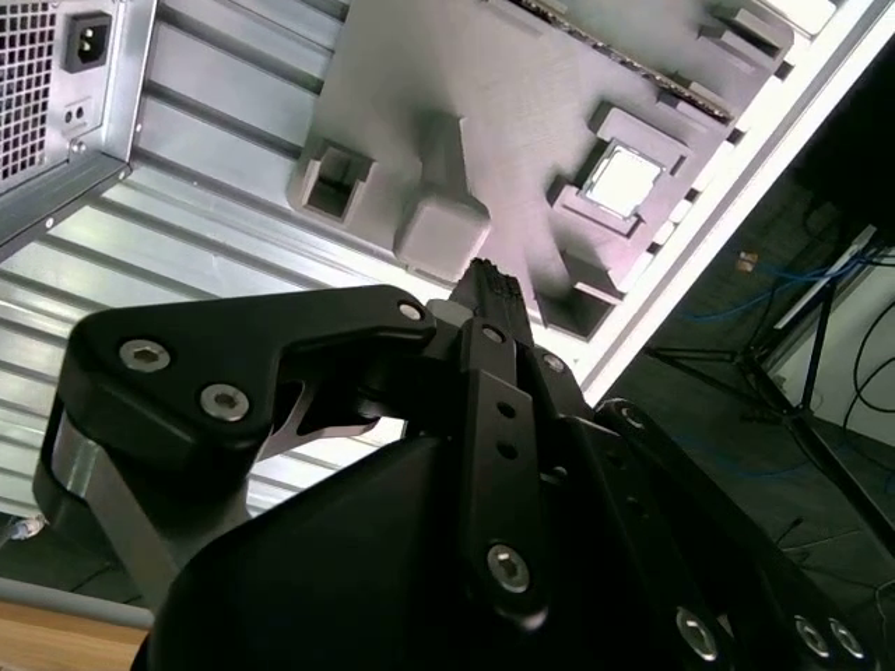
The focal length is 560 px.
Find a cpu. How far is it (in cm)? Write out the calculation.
Pixel: (623, 181)
Opposite edges: (604, 208), (637, 154)
Size in pixels = √((637 - 604)² + (208 - 154)²) = 63 px
Physical size ≈ 3.4 cm
Depth = focal length · physical size / size in pixels = 560 · 3.4 / 63 = 30.2 cm
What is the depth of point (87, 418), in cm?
7.3
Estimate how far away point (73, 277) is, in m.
0.366
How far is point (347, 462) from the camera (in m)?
0.467
